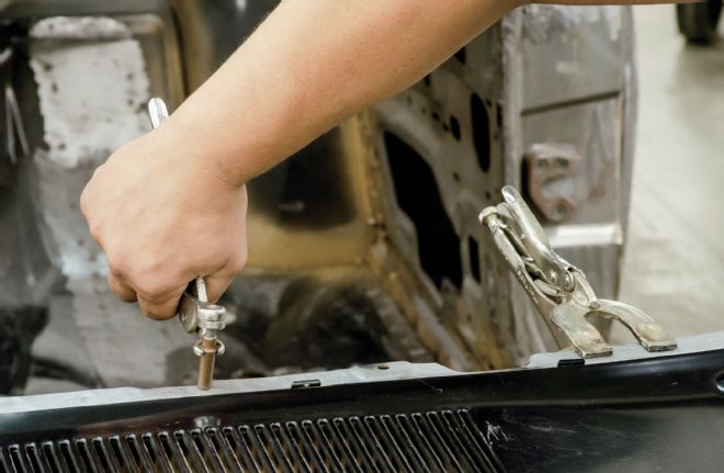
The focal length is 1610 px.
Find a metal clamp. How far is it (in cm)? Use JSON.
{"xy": [561, 284], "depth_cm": 120.4}
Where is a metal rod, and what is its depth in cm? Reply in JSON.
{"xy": [206, 363], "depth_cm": 111.6}
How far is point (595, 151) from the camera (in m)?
1.718
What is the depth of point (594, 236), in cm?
175.5
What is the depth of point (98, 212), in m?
1.116
